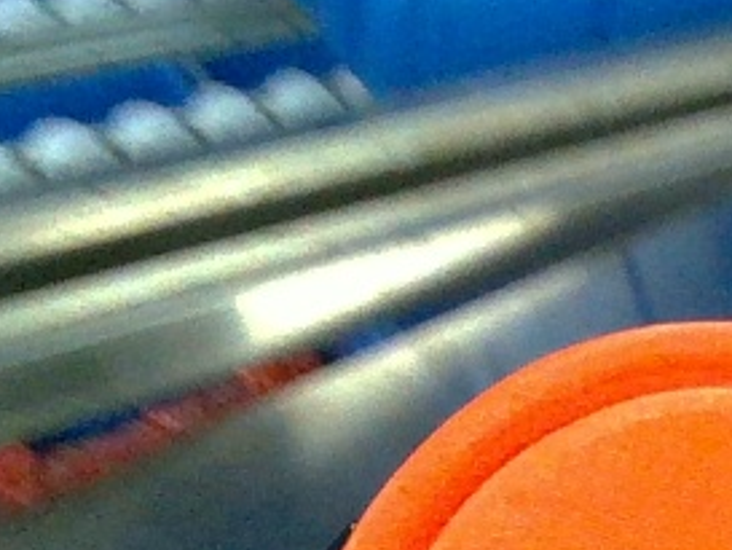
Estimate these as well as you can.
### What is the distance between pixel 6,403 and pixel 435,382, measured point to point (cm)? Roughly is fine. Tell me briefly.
Looks like 16 centimeters.

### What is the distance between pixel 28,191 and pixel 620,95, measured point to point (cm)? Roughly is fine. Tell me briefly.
Looks like 27 centimeters.

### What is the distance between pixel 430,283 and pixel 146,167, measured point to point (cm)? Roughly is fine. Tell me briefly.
Looks like 13 centimeters.

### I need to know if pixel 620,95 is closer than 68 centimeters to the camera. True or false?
true

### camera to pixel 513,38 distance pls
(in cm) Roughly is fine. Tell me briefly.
About 53 centimeters from the camera.

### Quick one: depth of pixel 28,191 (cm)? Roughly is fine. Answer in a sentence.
The camera is 45 centimeters from pixel 28,191.

